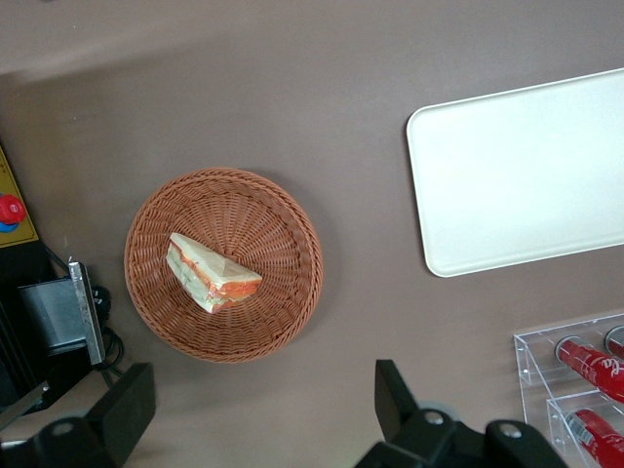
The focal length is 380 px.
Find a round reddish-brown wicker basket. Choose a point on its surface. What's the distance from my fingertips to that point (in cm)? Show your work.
Where the fingertips would meet: at (286, 360), depth ≈ 16.3 cm
Round reddish-brown wicker basket: at (232, 210), depth ≈ 57.7 cm
Ahead = object depth − fingertip depth = 57.7 − 16.3 = 41.4 cm
Right of the fingertips ≈ -11.3 cm
Down from the fingertips ≈ -9.7 cm
Distance = √(ahead² + right² + down²) = √(41.4² + (-11.3)² + (-9.7)²) = 44.0 cm
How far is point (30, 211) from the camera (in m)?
0.593
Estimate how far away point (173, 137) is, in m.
0.576
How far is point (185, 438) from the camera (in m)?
0.661
